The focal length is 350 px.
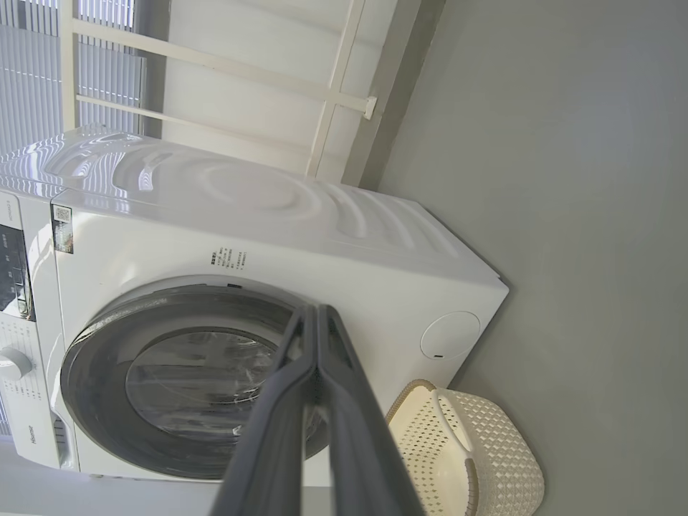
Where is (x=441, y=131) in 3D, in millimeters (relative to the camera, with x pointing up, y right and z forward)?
(324, 248, 933)

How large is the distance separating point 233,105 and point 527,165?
87.7 centimetres

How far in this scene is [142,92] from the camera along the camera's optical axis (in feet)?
3.39

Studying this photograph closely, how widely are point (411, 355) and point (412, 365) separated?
0.02 m

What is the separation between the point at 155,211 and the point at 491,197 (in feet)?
1.95

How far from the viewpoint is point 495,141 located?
72.4cm

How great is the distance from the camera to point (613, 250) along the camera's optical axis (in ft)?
1.53

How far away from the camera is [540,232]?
22.91 inches

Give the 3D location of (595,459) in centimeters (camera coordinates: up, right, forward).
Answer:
(-23.9, 29.8, 44.0)

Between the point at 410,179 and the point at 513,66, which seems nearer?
the point at 513,66

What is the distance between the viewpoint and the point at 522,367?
0.57 meters

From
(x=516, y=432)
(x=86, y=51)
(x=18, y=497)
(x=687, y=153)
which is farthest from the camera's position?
(x=18, y=497)

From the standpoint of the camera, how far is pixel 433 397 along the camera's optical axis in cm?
51.6

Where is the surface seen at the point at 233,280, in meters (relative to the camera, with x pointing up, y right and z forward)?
(-0.030, -0.147, 0.461)

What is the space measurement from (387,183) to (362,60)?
16.71 inches

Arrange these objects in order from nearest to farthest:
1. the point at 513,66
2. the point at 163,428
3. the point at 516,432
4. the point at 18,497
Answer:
1. the point at 516,432
2. the point at 163,428
3. the point at 513,66
4. the point at 18,497

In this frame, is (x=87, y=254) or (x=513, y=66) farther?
(x=513, y=66)

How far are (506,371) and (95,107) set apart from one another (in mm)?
1300

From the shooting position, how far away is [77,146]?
0.53 m

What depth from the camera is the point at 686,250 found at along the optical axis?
0.39m

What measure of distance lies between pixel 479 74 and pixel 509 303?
525mm

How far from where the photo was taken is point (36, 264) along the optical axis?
1.365 feet

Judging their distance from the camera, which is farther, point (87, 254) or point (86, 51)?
point (86, 51)
